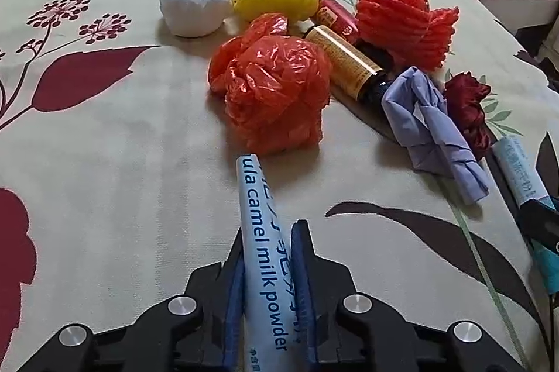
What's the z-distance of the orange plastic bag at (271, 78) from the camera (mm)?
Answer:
roughly 145 millimeters
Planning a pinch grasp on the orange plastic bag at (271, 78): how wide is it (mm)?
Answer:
roughly 50 millimeters
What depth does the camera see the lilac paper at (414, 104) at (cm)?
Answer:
roughly 17.4 centimeters
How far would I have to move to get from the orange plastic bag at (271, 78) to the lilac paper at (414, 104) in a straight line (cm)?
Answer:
roughly 8.0 centimeters
